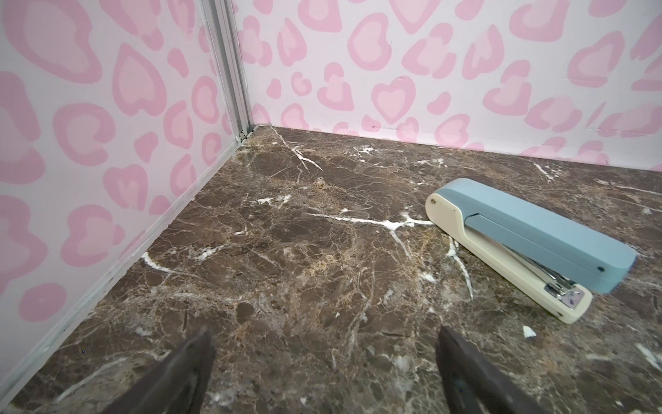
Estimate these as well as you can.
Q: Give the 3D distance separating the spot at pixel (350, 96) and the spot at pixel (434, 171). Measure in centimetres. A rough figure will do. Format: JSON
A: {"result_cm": 20}
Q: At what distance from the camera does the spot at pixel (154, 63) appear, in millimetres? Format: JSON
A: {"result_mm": 301}
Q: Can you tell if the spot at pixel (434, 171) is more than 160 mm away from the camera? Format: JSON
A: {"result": true}
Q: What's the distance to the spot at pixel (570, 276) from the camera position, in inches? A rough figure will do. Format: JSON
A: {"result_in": 7}
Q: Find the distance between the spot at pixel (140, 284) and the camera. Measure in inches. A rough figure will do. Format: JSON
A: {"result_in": 9}
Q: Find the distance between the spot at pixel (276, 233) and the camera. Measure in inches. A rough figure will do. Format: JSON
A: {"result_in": 10}
